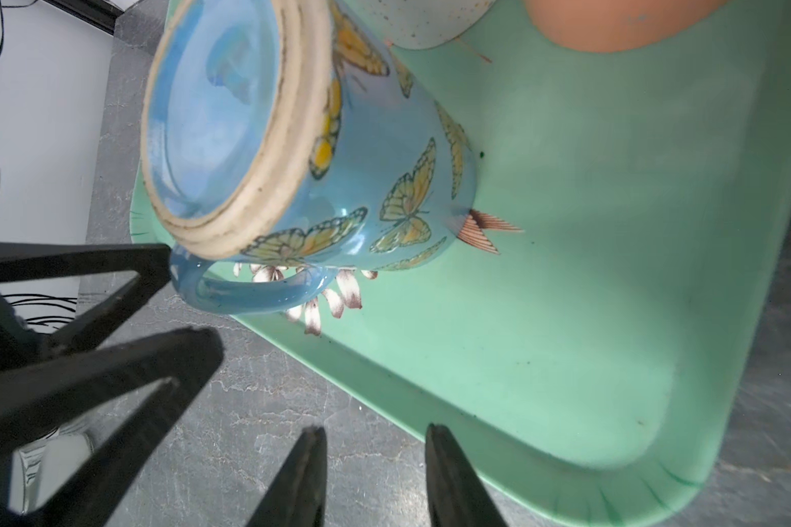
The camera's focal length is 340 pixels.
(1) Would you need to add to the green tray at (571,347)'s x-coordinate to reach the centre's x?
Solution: no
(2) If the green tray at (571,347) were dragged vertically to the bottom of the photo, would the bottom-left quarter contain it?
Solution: no
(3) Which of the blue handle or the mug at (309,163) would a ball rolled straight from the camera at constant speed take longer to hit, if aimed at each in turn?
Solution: the blue handle
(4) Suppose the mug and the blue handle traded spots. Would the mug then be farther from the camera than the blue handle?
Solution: yes
